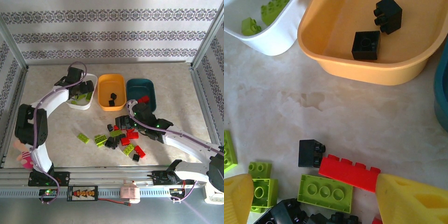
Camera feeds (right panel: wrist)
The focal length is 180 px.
What distance separates the red brick near <348, 173> from the camera? Tell me briefly.
It's 18.8cm away.
Lateral shift needed to align the end effector with the red brick near <348, 173>? Tell me briefly.
For the red brick near <348, 173>: 3.6cm right.
